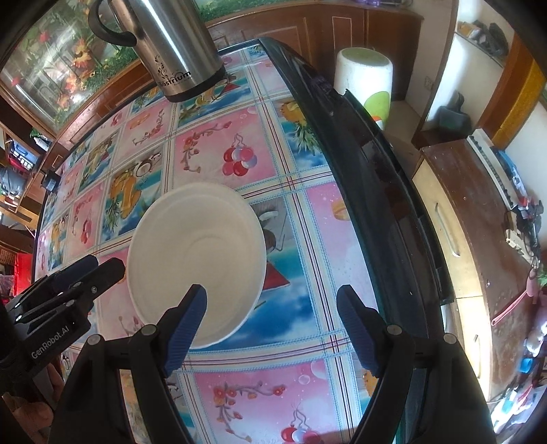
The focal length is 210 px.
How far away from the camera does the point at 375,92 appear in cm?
72.1

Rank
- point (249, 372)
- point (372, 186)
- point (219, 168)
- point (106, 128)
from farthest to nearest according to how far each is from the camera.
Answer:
point (106, 128) → point (219, 168) → point (372, 186) → point (249, 372)

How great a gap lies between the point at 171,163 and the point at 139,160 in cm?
7.9

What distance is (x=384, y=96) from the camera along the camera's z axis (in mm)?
746

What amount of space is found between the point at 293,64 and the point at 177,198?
0.286 metres

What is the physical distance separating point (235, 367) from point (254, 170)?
18.9 cm

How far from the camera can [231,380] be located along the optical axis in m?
0.149

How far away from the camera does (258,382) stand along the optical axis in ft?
0.474

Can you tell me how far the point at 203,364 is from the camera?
158mm

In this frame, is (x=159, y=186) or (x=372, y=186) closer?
(x=372, y=186)

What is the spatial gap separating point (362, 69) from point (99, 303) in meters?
1.079

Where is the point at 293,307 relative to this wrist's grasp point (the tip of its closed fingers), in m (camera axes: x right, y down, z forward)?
(0.016, 0.025, 0.031)

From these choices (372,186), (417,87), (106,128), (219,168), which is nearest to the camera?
(372,186)

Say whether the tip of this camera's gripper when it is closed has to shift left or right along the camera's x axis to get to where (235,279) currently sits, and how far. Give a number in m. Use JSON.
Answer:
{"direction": "left", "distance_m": 0.032}

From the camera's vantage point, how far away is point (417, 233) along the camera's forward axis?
164mm

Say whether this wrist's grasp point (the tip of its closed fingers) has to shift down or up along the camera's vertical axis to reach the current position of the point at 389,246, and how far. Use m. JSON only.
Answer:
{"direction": "up", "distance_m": 0.024}

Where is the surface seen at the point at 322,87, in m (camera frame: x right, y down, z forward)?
(0.070, -0.198, 0.236)

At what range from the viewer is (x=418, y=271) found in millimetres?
146

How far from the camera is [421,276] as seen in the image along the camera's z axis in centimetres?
14.5

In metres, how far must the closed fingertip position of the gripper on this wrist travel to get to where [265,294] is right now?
0.043

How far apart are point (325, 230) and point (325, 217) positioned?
0.039 ft

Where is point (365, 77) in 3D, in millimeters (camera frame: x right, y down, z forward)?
(406, -661, 659)

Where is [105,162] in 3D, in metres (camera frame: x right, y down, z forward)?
(-0.323, -0.133, 0.298)

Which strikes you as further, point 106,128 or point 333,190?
point 106,128

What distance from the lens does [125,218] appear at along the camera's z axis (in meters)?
0.232

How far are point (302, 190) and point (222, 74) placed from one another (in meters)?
0.284

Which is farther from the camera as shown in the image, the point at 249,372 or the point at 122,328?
the point at 122,328
